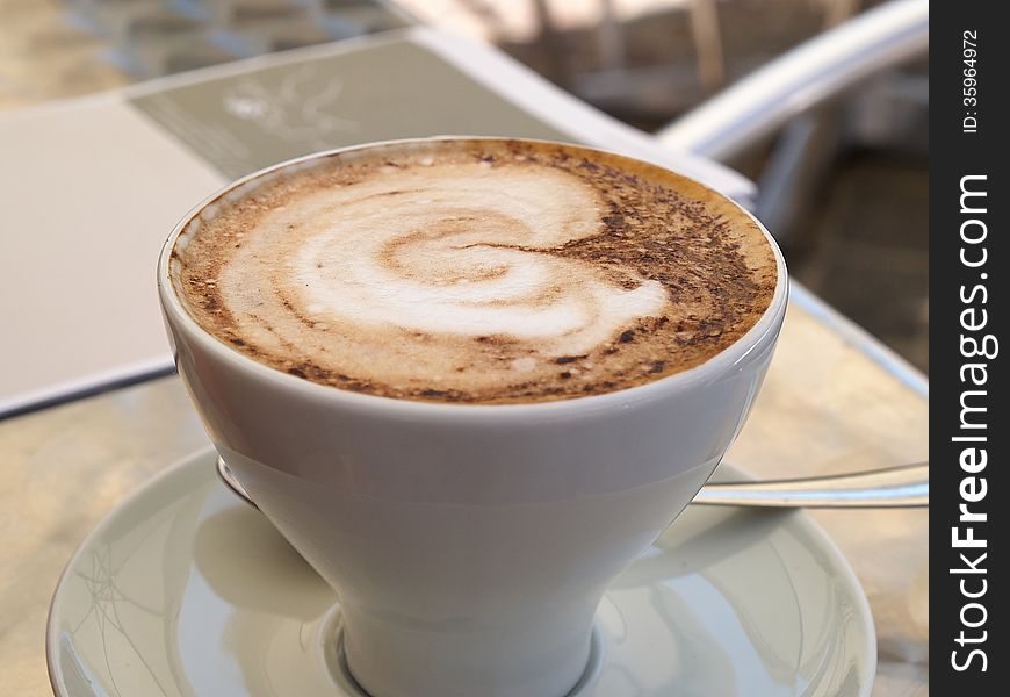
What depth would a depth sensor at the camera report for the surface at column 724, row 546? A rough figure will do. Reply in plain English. Roughly 34 cm from the viewpoint.
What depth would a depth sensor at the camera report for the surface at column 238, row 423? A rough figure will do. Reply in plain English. Roughly 28 cm from the viewpoint.
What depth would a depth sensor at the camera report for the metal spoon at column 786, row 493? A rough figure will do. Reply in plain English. Roughly 34 cm from the viewpoint.
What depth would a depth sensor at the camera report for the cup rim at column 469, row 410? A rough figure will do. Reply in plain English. Roughly 26 cm from the viewpoint.
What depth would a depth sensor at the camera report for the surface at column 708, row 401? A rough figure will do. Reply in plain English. Roughly 27 cm from the viewpoint.
